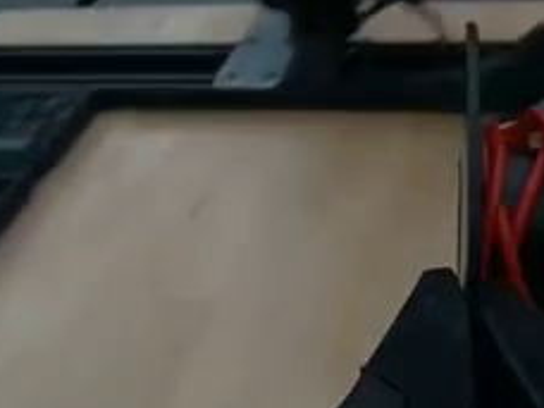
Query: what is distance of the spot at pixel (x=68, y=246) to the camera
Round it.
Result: 52 cm.
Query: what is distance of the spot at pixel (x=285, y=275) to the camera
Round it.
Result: 46 cm.
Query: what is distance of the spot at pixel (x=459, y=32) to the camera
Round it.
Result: 63 cm.
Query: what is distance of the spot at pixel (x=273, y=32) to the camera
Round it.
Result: 65 cm.
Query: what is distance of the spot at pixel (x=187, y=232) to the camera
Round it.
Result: 51 cm.
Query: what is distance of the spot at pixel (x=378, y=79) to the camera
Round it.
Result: 58 cm.
